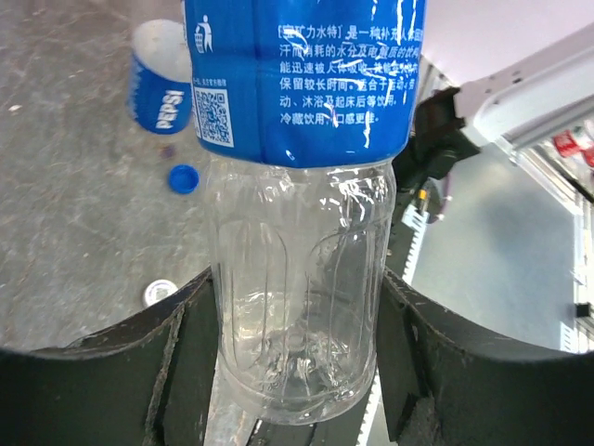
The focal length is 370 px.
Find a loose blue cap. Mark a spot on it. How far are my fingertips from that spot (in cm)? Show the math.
Where the fingertips would meet: at (297, 272), depth ≈ 14.9 cm
Loose blue cap: at (184, 177), depth ≈ 39.0 cm
Forward = object depth - fingertip depth = 39.0 - 14.9 = 24.1 cm
Right of the fingertips ≈ -12.5 cm
Down from the fingertips ≈ -6.9 cm
Distance = √(forward² + right² + down²) = √(24.1² + (-12.5)² + (-6.9)²) = 28.0 cm
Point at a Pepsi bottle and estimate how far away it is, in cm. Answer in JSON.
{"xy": [160, 88], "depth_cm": 27.3}
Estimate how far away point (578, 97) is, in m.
0.36
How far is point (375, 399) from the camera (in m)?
0.42
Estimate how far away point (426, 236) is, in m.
0.55
